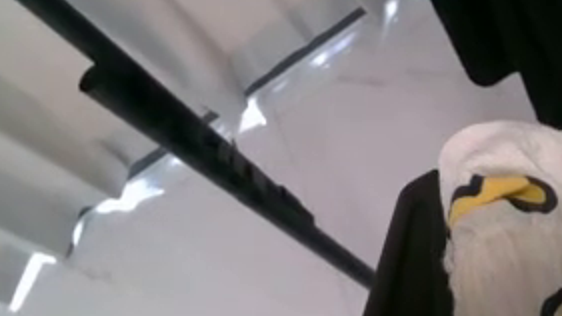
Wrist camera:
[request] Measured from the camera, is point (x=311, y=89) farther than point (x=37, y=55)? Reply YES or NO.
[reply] YES.
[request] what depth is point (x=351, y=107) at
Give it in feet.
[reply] 4.6 ft.
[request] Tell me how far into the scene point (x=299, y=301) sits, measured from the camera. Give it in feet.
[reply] 4.0 ft.
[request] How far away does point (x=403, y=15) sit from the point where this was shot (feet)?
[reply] 4.7 ft.
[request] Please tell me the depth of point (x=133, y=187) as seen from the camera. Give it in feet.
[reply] 5.2 ft.
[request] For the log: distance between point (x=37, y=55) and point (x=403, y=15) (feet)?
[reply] 2.4 ft.
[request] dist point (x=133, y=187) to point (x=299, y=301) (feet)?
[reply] 1.9 ft.
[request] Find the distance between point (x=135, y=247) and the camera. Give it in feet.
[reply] 5.0 ft.
